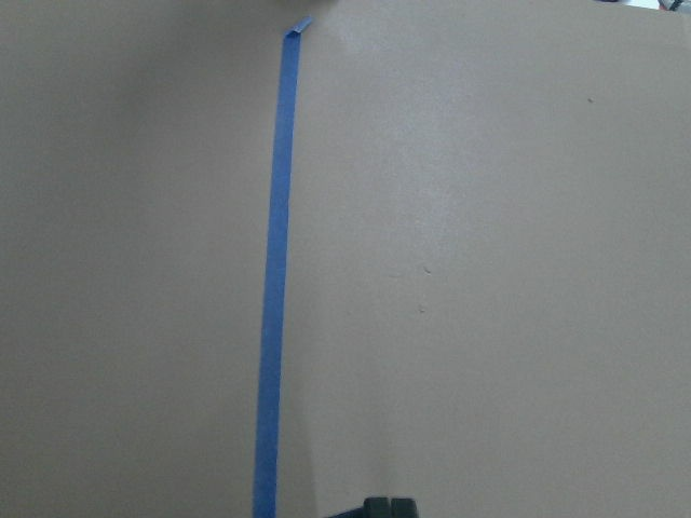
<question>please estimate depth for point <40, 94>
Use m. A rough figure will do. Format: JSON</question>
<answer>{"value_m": 0.25}</answer>
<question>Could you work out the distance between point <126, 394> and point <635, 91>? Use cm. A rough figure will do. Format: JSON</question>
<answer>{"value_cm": 34}</answer>
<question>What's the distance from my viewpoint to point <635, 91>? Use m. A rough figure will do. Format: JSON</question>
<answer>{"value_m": 0.32}</answer>
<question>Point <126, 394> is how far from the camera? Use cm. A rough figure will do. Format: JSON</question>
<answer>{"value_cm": 22}</answer>
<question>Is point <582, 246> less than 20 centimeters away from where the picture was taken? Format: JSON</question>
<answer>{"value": false}</answer>
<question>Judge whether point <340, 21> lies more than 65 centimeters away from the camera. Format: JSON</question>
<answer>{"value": false}</answer>
